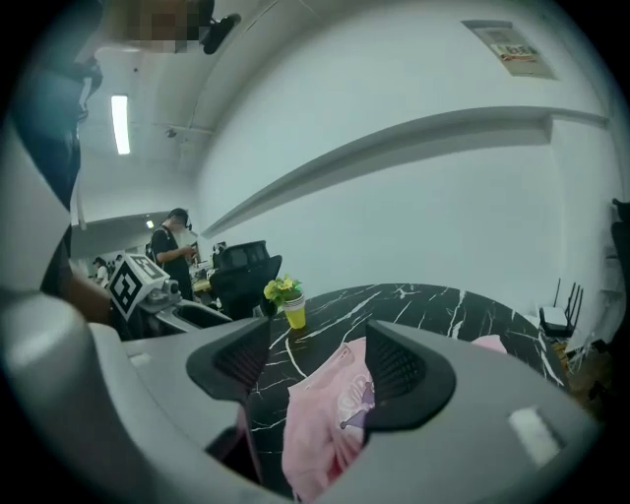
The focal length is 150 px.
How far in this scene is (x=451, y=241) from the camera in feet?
2.112

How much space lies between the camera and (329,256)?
1131mm

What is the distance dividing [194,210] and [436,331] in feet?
14.406

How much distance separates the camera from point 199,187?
8.515 ft

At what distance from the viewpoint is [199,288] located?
1147mm

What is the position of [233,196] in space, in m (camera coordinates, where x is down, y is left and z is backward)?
(-0.642, 1.043, -1.621)

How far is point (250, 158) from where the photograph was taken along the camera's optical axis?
1.305 metres

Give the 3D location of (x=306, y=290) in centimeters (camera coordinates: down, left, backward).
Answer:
(39.3, 11.2, -134.2)

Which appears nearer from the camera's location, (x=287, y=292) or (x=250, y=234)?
(x=287, y=292)

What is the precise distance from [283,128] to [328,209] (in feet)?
2.518

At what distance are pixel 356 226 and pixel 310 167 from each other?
1.793ft

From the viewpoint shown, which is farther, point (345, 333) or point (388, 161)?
point (388, 161)

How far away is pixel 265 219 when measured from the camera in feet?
5.065

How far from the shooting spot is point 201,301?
1041 mm

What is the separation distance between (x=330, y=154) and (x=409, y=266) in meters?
0.848

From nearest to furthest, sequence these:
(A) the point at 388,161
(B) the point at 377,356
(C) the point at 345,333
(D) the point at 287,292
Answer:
(B) the point at 377,356 → (C) the point at 345,333 → (D) the point at 287,292 → (A) the point at 388,161

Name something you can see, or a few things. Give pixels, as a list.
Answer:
- fabric [330,414]
- person [174,247]

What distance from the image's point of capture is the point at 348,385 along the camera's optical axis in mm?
198
